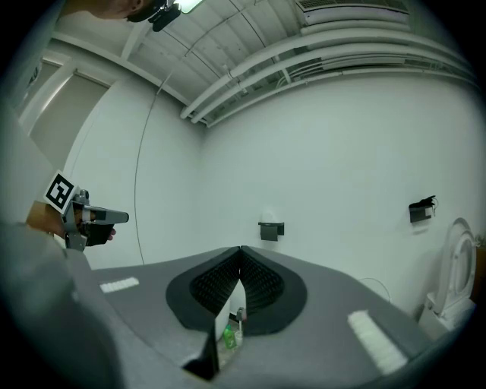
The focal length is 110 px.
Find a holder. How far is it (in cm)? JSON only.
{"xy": [271, 230], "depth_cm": 91.8}
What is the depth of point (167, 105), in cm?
140.2
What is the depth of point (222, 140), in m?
1.686
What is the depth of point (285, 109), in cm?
115.6
